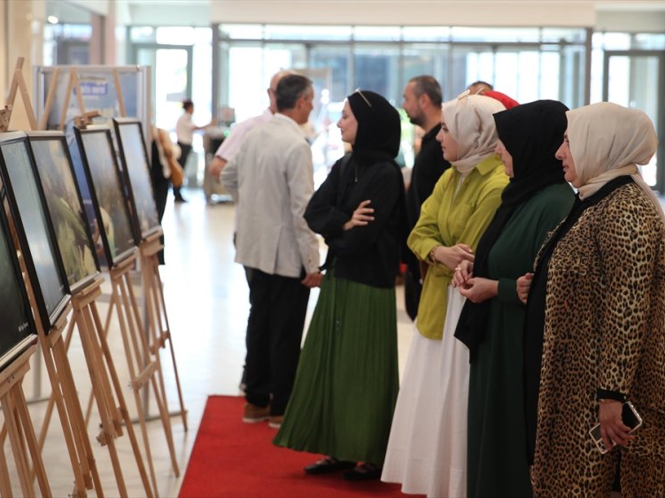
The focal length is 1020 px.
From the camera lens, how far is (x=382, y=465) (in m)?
4.30

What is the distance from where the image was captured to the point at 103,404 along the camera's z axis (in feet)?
10.7

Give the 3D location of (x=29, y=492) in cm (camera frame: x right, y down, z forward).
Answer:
(-72, 58, 242)

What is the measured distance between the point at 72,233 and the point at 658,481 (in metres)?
1.89

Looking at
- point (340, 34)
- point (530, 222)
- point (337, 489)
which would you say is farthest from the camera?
point (340, 34)

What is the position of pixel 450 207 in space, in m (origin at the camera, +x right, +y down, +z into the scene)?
(0.43, -0.15, 3.70)

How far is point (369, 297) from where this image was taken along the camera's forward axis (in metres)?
4.30

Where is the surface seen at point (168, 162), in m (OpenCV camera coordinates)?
(-1.14, -0.60, 7.09)

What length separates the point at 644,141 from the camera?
267 centimetres

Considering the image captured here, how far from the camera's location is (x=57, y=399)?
2.92 meters

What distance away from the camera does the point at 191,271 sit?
10617mm

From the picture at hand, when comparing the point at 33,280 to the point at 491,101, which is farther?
the point at 491,101

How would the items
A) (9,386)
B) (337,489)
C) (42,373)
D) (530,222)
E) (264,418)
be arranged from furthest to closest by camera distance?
(42,373) > (264,418) > (337,489) > (530,222) > (9,386)

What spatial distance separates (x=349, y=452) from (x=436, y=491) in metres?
0.68

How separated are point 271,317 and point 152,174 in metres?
2.08

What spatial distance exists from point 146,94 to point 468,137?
2910 mm

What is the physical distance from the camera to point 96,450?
16.0ft

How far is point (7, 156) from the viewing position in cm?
271

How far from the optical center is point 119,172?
430 cm

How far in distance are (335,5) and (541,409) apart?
61.9 ft

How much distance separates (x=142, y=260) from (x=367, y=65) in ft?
57.4

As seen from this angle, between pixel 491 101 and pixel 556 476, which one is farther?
pixel 491 101

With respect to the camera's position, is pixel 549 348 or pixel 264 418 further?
pixel 264 418
